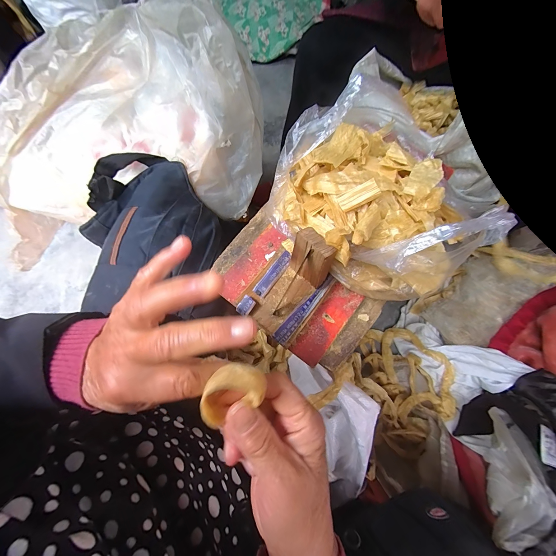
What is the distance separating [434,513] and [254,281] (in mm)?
425

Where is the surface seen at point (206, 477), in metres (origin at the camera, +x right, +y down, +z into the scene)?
(-0.080, 0.221, 0.281)

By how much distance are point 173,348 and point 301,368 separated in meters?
0.336

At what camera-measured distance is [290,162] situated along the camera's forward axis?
0.266 m

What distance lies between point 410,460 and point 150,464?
1.988 ft

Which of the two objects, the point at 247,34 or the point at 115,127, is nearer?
the point at 115,127

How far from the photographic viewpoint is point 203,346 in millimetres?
141

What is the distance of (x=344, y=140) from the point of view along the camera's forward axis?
0.303 m

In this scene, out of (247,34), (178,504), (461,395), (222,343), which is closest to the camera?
(222,343)

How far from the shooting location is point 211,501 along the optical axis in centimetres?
26.7

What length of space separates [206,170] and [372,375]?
627 mm

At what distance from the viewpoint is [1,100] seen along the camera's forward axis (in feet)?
1.507

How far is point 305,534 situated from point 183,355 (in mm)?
129

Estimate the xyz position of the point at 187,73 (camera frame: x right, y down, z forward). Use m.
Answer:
(-0.151, -0.340, 0.423)

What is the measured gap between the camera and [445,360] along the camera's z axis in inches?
25.39

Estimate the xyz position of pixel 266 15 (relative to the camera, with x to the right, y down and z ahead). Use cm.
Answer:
(-4.5, -106.8, 103.2)

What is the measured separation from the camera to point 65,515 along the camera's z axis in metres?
0.166

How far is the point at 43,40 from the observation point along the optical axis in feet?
1.582

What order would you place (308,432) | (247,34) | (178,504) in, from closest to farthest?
1. (308,432)
2. (178,504)
3. (247,34)

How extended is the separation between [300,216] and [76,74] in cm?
50.2

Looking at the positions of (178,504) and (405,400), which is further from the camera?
(405,400)

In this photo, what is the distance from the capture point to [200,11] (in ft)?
1.212

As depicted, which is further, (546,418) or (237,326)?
(546,418)
